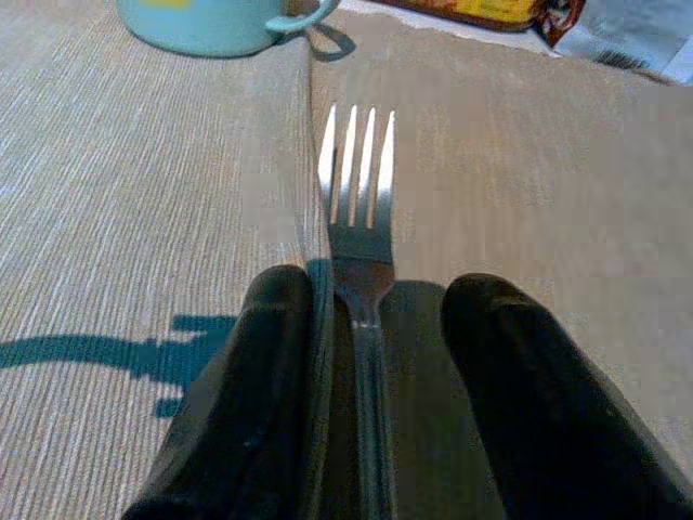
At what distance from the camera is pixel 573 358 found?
0.068 metres

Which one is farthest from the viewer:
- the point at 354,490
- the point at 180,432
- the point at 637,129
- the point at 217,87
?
the point at 637,129

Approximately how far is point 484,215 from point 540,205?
2.9cm

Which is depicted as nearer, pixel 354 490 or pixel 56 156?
pixel 354 490

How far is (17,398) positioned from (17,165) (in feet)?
0.240

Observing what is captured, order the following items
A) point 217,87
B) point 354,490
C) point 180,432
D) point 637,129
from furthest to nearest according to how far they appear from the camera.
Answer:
point 637,129 → point 217,87 → point 354,490 → point 180,432

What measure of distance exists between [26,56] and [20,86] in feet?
0.067

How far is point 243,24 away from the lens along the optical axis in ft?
0.582

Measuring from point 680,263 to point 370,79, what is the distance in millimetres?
142

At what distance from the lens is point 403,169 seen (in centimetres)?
16.2

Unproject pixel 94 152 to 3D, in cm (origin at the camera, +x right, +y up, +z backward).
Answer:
(-8.1, 3.3, -13.9)

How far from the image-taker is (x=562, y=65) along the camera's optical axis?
0.254 meters

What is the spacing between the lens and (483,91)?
0.212m

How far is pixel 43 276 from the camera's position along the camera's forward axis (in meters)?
0.108

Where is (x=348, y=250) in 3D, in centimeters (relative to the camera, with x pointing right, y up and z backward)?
(0.0, 0.1, -13.0)

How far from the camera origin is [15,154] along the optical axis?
12.9cm

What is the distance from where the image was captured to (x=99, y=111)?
0.147m

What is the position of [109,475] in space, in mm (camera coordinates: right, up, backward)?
(-45, -42, -83)

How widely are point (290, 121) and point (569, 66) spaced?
0.607 feet

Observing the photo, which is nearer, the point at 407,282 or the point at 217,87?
the point at 407,282

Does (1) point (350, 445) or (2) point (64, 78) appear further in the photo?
(2) point (64, 78)

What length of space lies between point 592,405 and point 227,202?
0.355ft

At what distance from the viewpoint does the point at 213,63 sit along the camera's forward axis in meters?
0.179
